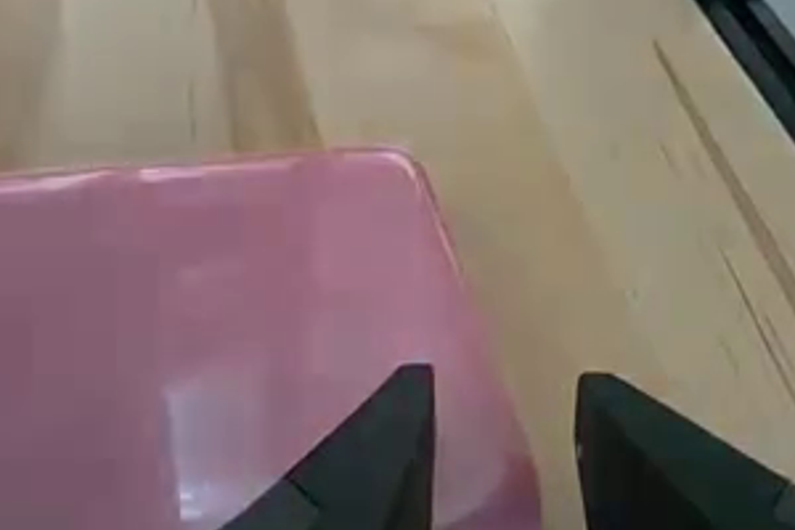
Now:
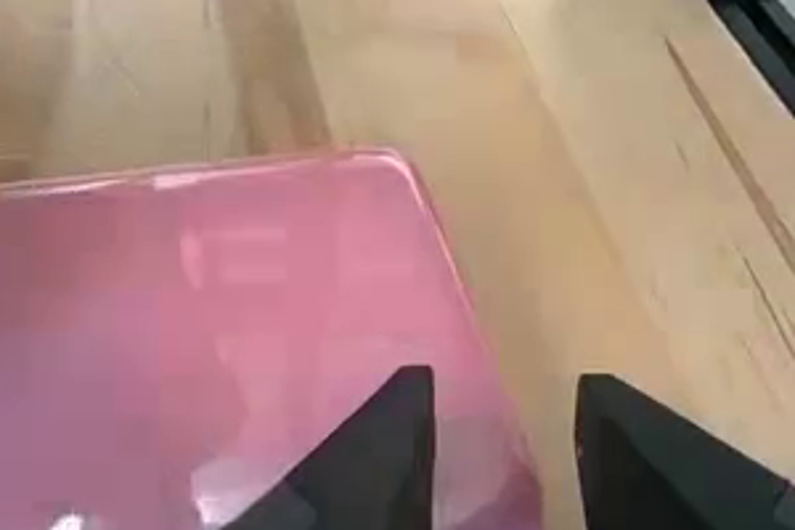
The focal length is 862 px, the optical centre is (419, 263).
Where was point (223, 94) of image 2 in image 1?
[212, 86]
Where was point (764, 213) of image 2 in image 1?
[747, 213]
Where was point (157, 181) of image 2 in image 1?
[146, 174]
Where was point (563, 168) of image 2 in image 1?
[549, 166]
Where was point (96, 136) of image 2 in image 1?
[84, 127]
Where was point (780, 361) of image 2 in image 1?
[759, 360]
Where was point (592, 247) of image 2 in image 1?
[576, 245]
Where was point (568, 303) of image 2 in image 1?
[552, 300]
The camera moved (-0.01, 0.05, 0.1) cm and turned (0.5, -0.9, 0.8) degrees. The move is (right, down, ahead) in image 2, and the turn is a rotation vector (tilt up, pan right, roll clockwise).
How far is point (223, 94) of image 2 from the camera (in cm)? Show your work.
In image 1: (212, 86)
Lens distortion: small
Without the rotation = (212, 86) rotated by (-0.5, 0.9, -0.8) degrees = (224, 97)
Disparity in y = 97 - 94 = 3 px, too small to triangulate
Depth by eye ≈ 15.9 cm
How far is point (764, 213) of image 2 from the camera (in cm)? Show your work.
In image 1: (747, 213)
Lens distortion: small
Without the rotation = (747, 213) rotated by (-0.5, 0.9, -0.8) degrees = (762, 216)
Disparity in y = 216 - 213 = 3 px, too small to triangulate
Depth by eye ≈ 16.1 cm
